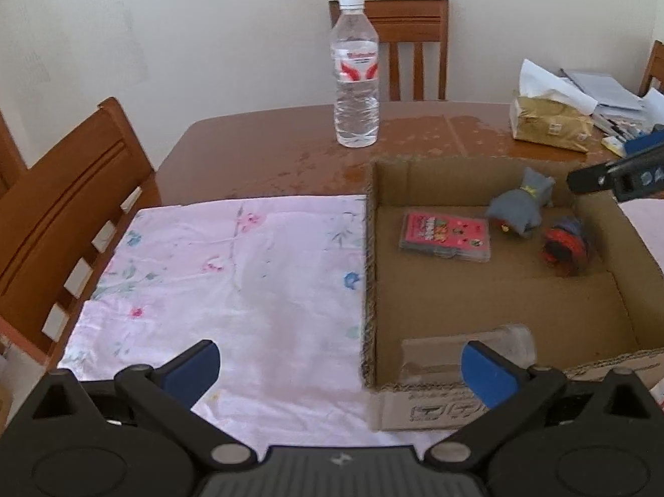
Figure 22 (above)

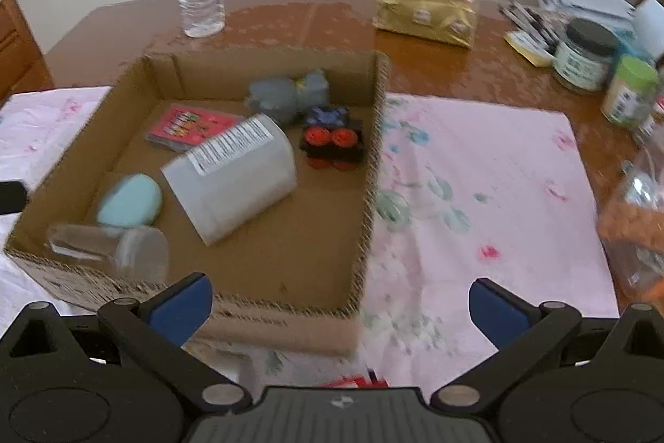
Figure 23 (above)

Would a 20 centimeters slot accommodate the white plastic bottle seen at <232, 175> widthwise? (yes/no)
Yes.

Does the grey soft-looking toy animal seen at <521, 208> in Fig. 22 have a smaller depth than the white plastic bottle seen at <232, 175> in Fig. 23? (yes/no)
No.

